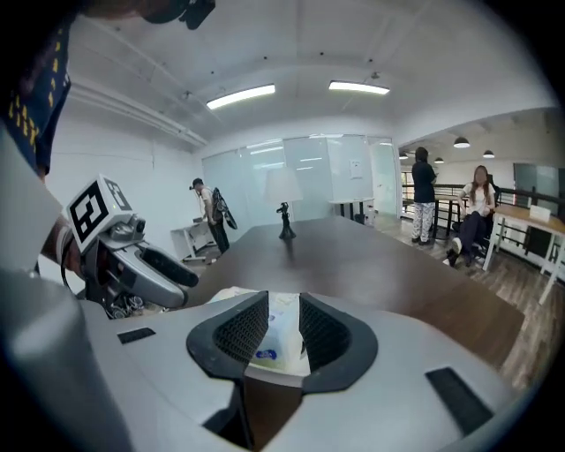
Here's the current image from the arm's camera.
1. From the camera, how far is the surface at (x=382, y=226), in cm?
280.9 cm from the camera.
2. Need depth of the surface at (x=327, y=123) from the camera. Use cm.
The surface at (x=327, y=123) sits about 268.9 cm away.
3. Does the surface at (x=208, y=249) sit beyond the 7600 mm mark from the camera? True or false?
false
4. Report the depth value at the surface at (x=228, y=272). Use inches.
About 16.5 in from the camera.
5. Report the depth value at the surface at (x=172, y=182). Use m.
It's 2.264 m away.
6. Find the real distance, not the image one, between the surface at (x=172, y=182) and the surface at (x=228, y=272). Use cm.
~303.8 cm
